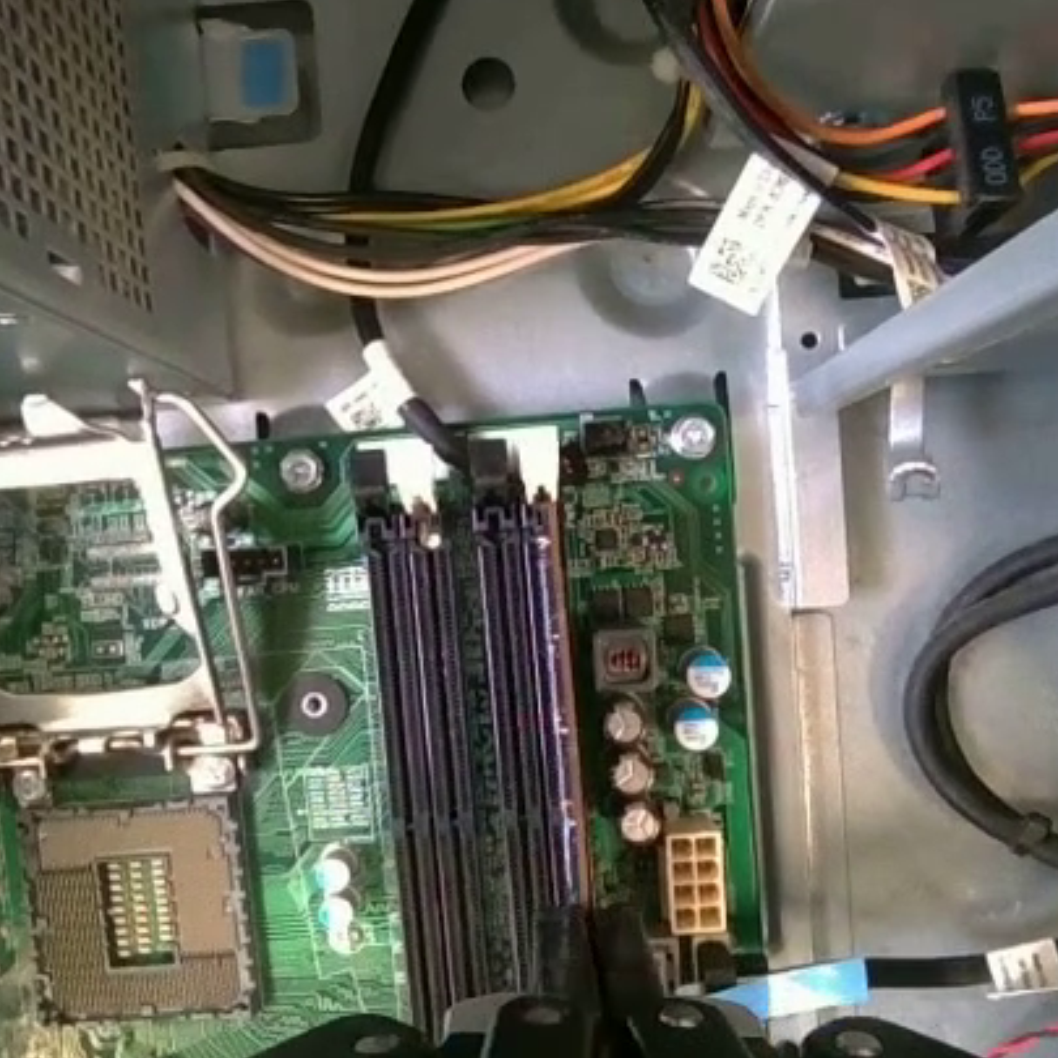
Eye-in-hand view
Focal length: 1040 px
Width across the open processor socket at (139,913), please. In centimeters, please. approximately 3.9 centimeters
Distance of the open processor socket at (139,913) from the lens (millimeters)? approximately 197 millimeters
